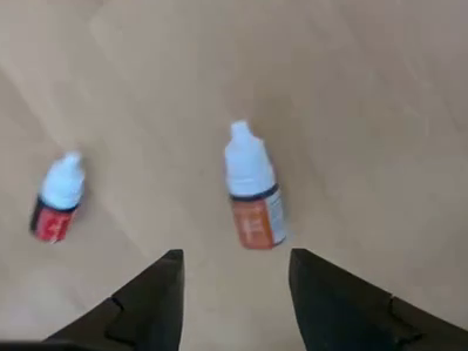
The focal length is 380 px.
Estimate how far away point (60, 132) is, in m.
0.170
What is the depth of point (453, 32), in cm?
10.7
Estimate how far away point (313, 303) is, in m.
0.088
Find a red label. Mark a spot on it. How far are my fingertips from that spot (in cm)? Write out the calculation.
Where the fingertips would meet: at (235, 264), depth ~ 10.9 cm
Red label: at (54, 221), depth ~ 17.6 cm
Ahead = object depth - fingertip depth = 17.6 - 10.9 = 6.7 cm
Right of the fingertips ~ -7.7 cm
Down from the fingertips ~ -0.8 cm
Distance = sqrt(ahead**2 + right**2 + down**2) = sqrt(6.7**2 + (-7.7)**2 + (-0.8)**2) = 10.2 cm
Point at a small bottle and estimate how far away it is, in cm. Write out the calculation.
Pixel: (250, 175)
Edge pixels: (239, 122), (265, 248)
Apparent size = sqrt((265 - 239)**2 + (248 - 122)**2) = 129 px
True size ~ 4.8 cm
Distance = focal length * true size / apparent size = 380 * 4.8 / 129 = 14.1 cm
